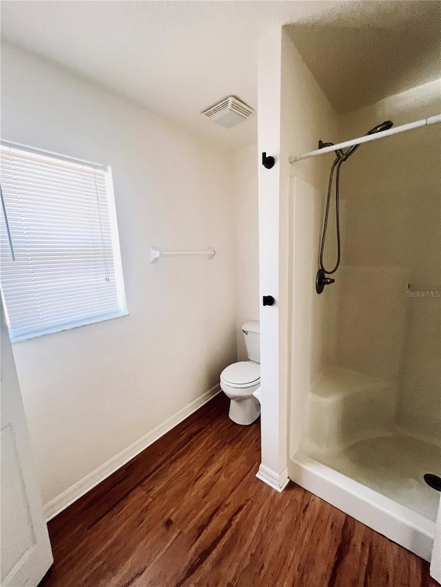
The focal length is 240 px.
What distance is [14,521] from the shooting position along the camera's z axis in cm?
92

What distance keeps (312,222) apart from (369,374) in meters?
1.30

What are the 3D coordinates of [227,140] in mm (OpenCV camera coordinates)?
(63, -1331, 2059)

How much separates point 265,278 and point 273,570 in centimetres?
133

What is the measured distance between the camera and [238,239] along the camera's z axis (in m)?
2.41

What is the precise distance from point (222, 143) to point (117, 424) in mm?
2385

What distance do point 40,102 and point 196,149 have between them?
3.55 feet

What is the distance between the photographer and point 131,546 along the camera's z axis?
117cm

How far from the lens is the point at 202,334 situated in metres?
2.18

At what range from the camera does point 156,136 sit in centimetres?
167

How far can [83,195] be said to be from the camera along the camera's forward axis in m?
1.37

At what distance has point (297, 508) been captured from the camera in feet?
4.29

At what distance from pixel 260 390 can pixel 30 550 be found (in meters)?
1.23

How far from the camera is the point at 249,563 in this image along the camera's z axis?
1.08 m

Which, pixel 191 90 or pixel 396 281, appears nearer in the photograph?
pixel 191 90

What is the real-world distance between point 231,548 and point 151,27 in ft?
7.96

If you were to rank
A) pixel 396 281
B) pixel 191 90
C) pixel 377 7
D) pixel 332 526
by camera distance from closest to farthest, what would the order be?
pixel 377 7, pixel 332 526, pixel 191 90, pixel 396 281

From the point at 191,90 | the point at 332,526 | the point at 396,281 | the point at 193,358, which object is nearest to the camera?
the point at 332,526

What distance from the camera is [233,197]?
7.76ft

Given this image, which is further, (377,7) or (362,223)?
(362,223)

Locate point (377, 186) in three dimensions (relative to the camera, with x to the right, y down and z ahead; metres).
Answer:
(1.16, -0.79, 1.75)

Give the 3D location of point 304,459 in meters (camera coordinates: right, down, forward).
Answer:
(0.51, 1.01, 1.44)

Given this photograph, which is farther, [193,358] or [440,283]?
[193,358]
